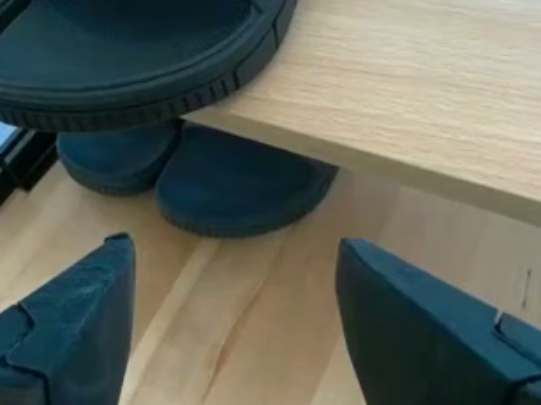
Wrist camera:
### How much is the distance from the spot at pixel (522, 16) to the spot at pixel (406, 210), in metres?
0.148 metres

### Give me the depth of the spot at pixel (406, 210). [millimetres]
341 millimetres

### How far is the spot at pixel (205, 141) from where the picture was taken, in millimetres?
347 millimetres

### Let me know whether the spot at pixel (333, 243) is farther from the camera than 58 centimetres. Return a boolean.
false

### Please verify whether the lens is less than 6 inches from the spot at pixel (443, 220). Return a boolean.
false

